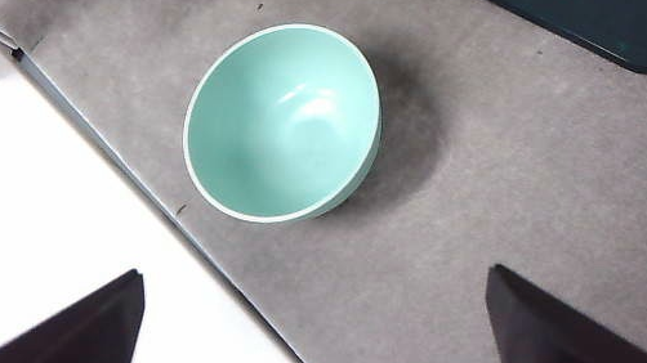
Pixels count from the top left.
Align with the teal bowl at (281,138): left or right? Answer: left
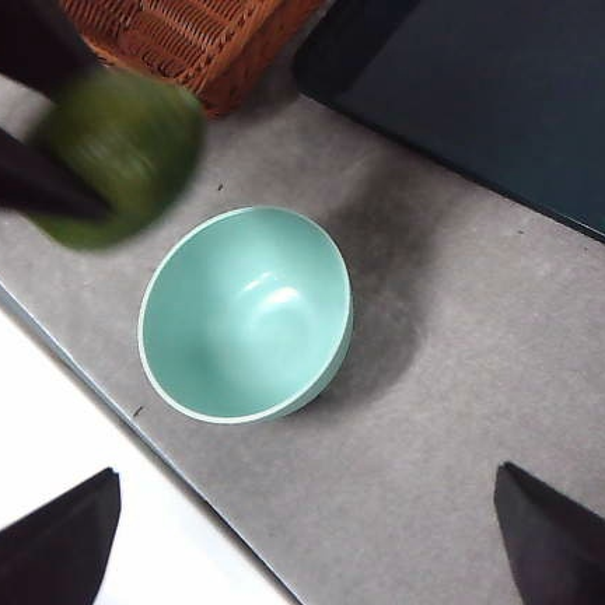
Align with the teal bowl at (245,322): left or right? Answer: left
